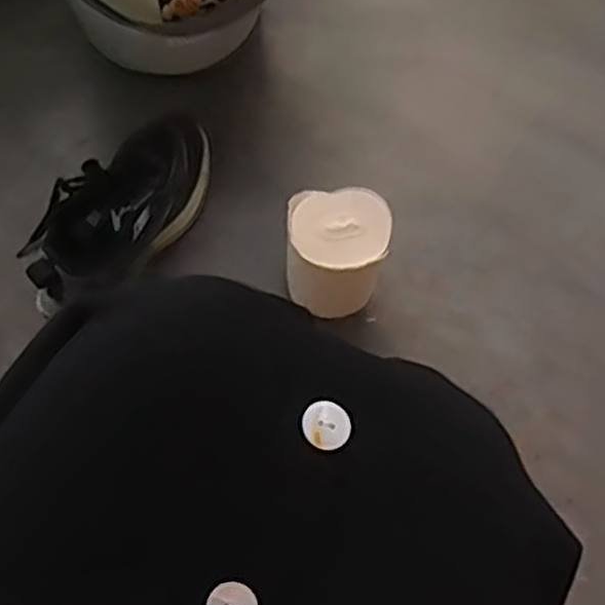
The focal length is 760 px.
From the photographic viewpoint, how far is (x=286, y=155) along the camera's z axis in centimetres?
88.0

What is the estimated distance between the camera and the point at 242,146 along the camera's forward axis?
2.858 ft

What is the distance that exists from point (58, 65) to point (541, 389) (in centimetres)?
65.4

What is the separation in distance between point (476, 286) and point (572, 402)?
14.8cm

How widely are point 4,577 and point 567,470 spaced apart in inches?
22.08

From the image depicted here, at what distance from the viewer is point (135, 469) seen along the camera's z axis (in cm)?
38.4

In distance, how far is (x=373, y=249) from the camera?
26.89 inches

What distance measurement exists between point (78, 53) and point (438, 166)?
44.9cm

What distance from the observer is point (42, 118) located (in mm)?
861

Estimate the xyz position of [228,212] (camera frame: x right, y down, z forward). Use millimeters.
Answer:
(-82, -99, 822)

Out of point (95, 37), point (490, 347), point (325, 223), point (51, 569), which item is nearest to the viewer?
point (51, 569)

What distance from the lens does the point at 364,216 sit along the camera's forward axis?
27.09 inches

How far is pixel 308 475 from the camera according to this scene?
0.39 m

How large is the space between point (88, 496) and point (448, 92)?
0.70 meters

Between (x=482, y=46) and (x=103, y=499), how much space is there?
0.76 m

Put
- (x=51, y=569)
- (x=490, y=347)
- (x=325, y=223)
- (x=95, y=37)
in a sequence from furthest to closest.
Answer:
(x=95, y=37) → (x=490, y=347) → (x=325, y=223) → (x=51, y=569)

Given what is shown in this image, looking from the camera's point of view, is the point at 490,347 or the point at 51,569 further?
the point at 490,347

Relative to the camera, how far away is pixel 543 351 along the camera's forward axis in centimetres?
79.3

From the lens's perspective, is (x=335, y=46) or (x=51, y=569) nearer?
(x=51, y=569)

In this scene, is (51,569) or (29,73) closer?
(51,569)

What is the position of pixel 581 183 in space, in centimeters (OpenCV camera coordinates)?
(31.0, -13.5, 87.4)

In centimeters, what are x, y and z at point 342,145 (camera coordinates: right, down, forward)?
(4.5, -18.6, 89.7)

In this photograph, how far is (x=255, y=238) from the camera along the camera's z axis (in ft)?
2.66
